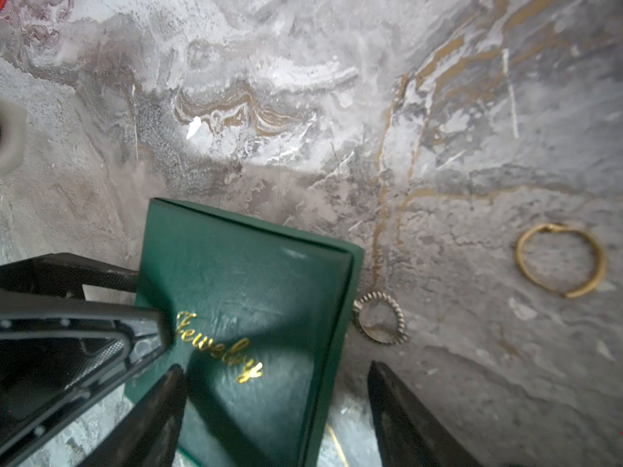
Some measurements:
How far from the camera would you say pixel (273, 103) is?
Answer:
4.8 inches
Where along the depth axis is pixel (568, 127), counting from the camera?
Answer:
3.4 inches
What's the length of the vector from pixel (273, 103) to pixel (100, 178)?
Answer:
5.6 inches
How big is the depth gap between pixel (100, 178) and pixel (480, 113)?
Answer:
3.0 inches
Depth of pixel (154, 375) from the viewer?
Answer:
4.0 inches
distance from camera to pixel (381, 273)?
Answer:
4.1 inches
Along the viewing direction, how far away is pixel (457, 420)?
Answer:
3.8 inches
